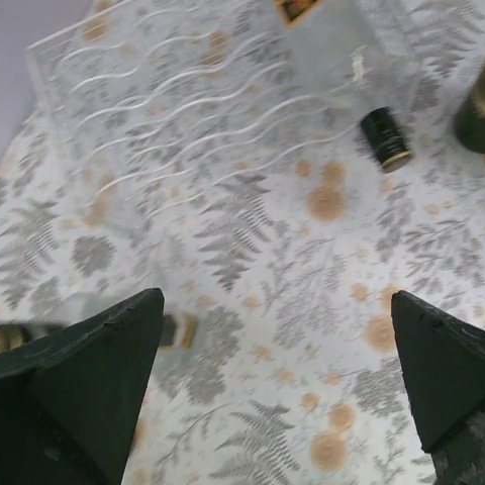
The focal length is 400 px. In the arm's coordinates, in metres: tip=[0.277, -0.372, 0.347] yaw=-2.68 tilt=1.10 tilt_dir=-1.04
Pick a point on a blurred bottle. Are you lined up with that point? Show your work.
Blurred bottle: pixel (1, 338)
Spot straight below the gripper: (314, 325)
Offset right in the picture ≈ -0.163 m
Offset up in the picture ≈ -0.018 m
Picture right, in the arm's axes = (cos(yaw), sin(yaw)) = (cos(-2.68), sin(-2.68)) = (-0.895, -0.445)
Picture up, in the arm's axes = (-sin(yaw), cos(yaw)) = (0.445, -0.895)
Move = offset right × picture right + offset up × picture up = -0.163 × (-0.895, -0.445) + (-0.018) × (0.445, -0.895) = (0.138, 0.089) m
Target = tip + move = (0.277, -0.372) + (0.138, 0.089) = (0.415, -0.283) m
Length of the move = √(0.138² + 0.089²) = 0.164 m
Lined up (within 0.02 m)? 0.164 ≥ 0.02, so no
